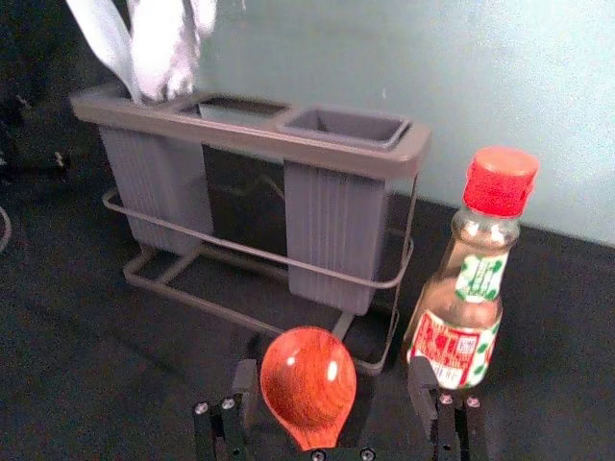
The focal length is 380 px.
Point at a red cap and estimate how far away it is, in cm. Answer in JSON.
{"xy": [501, 172], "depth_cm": 17.3}
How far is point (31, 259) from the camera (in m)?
0.361
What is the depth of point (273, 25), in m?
0.761
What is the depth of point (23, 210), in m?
0.429
